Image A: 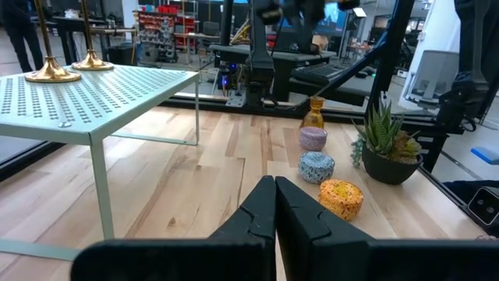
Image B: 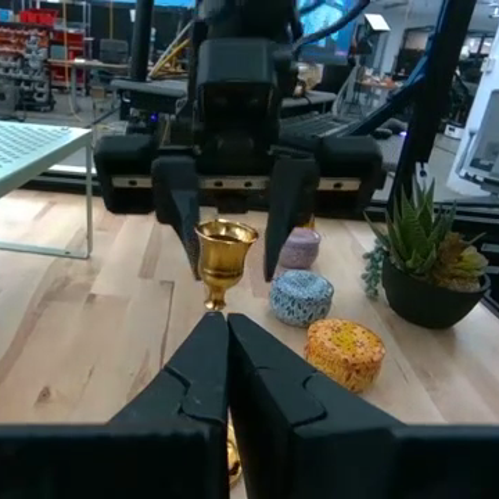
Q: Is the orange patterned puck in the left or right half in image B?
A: right
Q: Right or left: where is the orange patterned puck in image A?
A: right
